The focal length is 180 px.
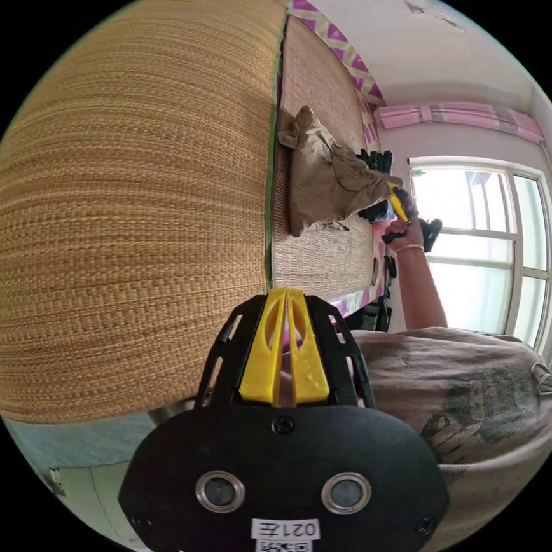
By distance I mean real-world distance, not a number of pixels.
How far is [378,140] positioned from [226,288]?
2072mm

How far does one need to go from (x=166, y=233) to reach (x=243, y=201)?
5.91 inches

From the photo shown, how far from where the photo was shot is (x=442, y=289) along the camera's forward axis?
1.24 m

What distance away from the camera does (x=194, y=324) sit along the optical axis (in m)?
0.25

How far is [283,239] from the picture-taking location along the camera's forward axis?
405 millimetres

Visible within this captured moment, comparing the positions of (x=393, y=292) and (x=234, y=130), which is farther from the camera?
(x=393, y=292)

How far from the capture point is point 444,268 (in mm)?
1218

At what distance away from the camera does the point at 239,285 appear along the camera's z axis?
1.048 ft

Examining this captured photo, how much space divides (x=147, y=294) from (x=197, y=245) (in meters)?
0.10

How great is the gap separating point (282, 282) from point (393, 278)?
1.40 meters

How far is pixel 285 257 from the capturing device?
0.41 m

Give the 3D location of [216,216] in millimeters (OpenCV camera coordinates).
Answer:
(-96, -96, 274)

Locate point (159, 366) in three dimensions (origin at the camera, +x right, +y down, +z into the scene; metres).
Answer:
(-0.168, 0.124, 0.205)

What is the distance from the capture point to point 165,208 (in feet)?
0.70

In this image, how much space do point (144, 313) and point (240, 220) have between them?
214 mm

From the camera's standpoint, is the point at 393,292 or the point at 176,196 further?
the point at 393,292

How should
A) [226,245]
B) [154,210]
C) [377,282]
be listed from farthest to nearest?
[377,282] → [226,245] → [154,210]

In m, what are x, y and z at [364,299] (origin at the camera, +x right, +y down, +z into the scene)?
(0.487, 0.124, 0.914)

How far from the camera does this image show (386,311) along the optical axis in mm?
1309

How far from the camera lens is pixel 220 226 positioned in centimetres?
28.2

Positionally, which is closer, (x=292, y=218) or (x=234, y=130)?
(x=234, y=130)

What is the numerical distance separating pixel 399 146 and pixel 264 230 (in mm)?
1903

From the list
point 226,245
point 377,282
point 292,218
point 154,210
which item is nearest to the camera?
point 154,210
